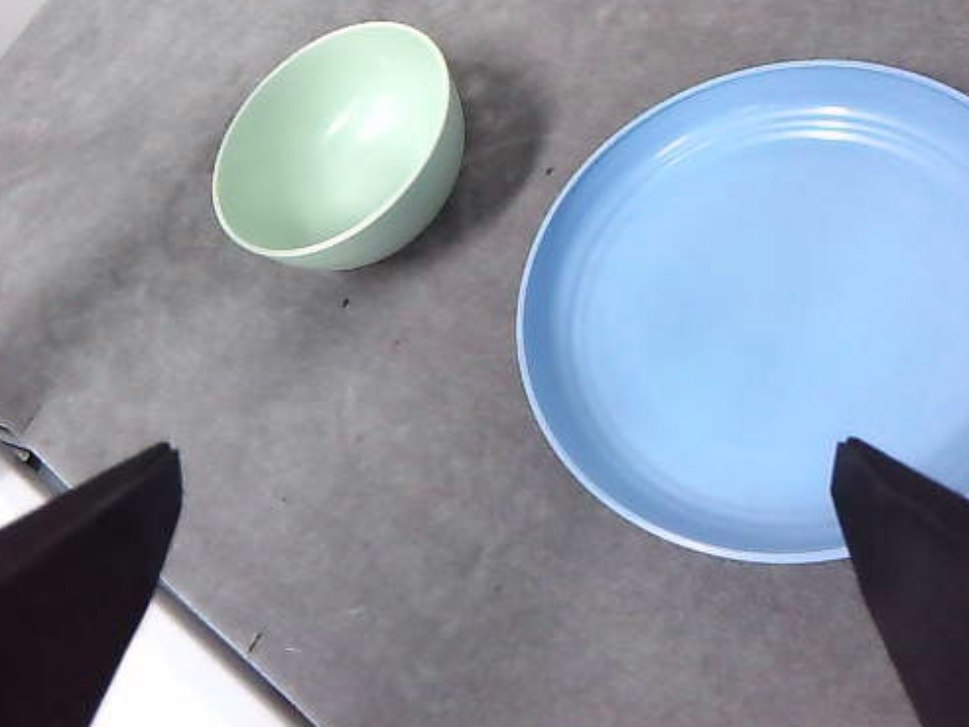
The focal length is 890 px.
I'm curious how wide the bowl at column 343, row 142 is. No need to be exact. 0.13 meters.
What is the depth value of the plate at column 804, row 304? No need to be exact. 0.34 meters.
camera to the bowl at column 343, row 142 distance pls
No need to be exact. 0.49 meters.
